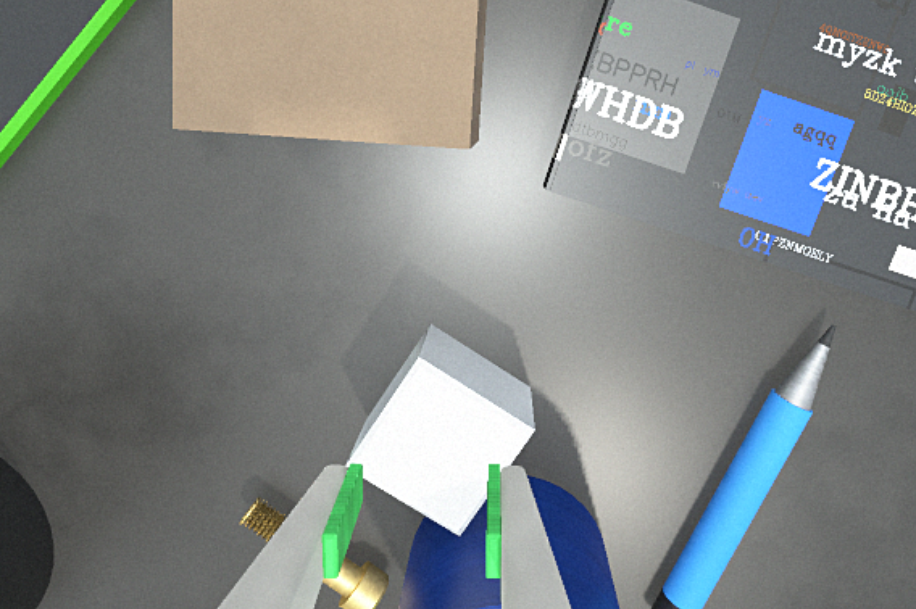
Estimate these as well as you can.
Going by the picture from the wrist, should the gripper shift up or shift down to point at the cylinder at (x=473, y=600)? down
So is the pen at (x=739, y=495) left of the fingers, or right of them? right
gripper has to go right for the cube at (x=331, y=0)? no
